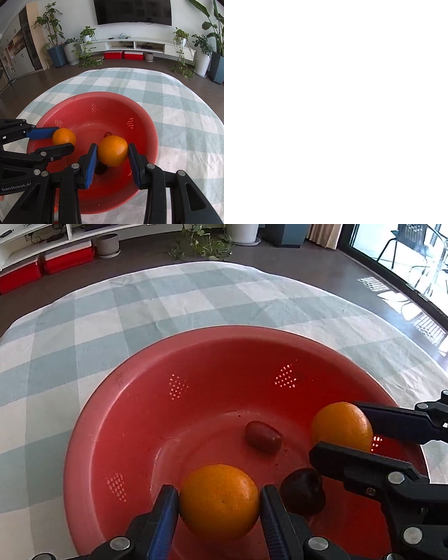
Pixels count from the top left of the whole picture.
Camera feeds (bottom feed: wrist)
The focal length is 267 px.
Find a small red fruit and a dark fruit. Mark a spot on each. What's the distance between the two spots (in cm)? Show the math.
Small red fruit: pixel (262, 436), depth ≈ 17.7 cm
Dark fruit: pixel (303, 491), depth ≈ 14.7 cm
Difference in the image plane ≈ 3.7 cm
Depth difference = 17.7 − 14.7 = 3.0 cm
Distance = √(difference in the image plane² + depth difference²) = √(3.7² + 3.0²) = 4.8 cm
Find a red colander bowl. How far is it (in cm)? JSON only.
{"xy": [139, 416], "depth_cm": 15.6}
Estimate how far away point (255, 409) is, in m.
0.20
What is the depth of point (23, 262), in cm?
117.3
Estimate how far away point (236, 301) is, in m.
0.30
